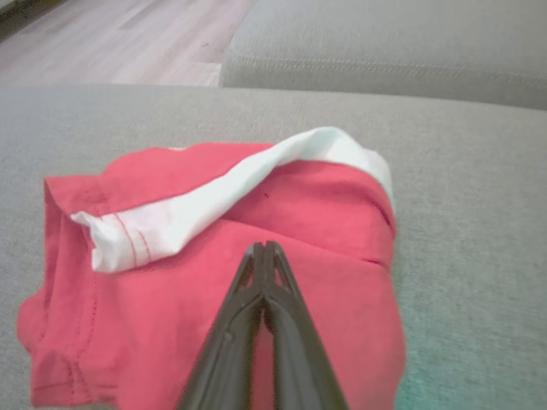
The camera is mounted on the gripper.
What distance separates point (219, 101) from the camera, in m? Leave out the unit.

0.274

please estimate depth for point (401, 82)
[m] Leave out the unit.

0.385

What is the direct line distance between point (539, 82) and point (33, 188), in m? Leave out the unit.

0.537

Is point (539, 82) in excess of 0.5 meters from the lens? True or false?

False.

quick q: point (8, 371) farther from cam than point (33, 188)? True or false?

False.

